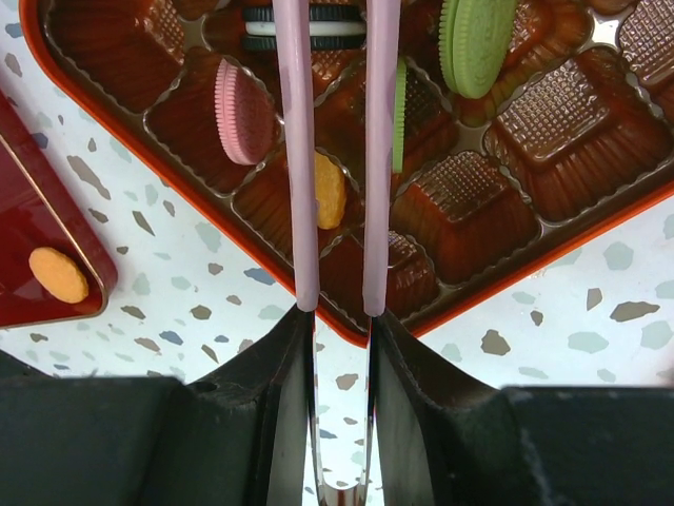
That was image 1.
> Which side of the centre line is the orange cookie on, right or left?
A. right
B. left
B
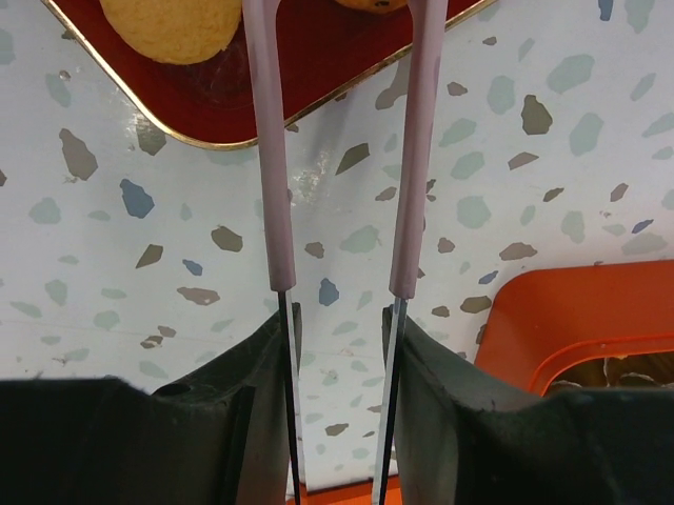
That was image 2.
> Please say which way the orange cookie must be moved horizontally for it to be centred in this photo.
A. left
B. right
B
